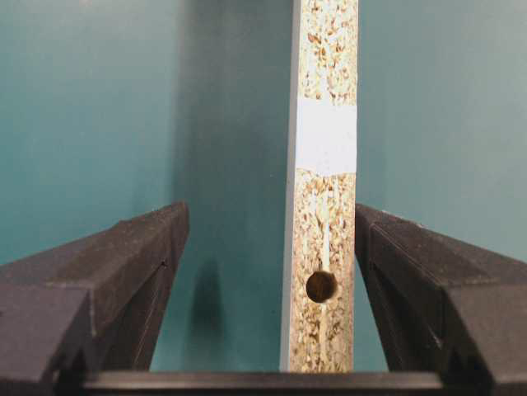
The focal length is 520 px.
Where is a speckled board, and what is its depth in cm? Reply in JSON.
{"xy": [317, 318], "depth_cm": 12.9}
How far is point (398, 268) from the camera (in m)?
0.111
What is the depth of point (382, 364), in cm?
17.8
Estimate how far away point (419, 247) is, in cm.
10.9
